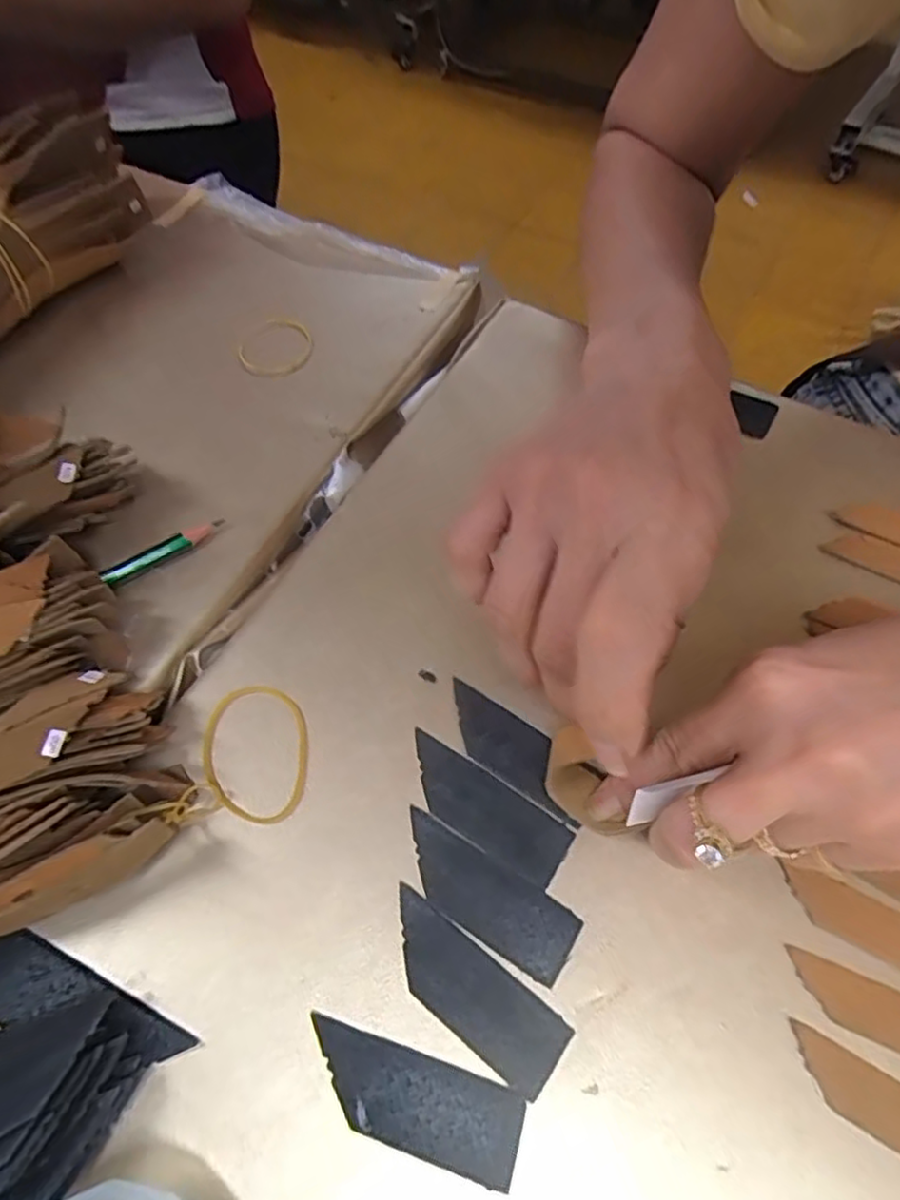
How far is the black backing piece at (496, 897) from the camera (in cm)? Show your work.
Edges: (411, 824), (575, 942)
True span ≈ 6.6 cm
Span in pixels = √((575 - 411)² + (942 - 824)²) = 202 px
Focal length ≈ 650 px
Distance = focal length · true span / span in pixels = 650 · 6.6 / 202 = 21.2 cm
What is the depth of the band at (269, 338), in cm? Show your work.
Edges: (236, 349), (313, 349)
True span ≈ 4.0 cm
Span in pixels = 313 - 236 = 77 px
Distance = focal length · true span / span in pixels = 650 · 4.0 / 77 = 33.8 cm
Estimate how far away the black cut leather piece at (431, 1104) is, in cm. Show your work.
Edges: (315, 1034), (524, 1122)
True span ≈ 6.5 cm
Span in pixels = √((524 - 315)² + (1122 - 1034)²) = 227 px
Distance = focal length · true span / span in pixels = 650 · 6.5 / 227 = 18.6 cm
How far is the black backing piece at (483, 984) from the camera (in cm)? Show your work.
Edges: (400, 913), (561, 1058)
True span ≈ 6.7 cm
Span in pixels = √((561 - 400)² + (1058 - 913)²) = 217 px
Distance = focal length · true span / span in pixels = 650 · 6.7 / 217 = 20.1 cm
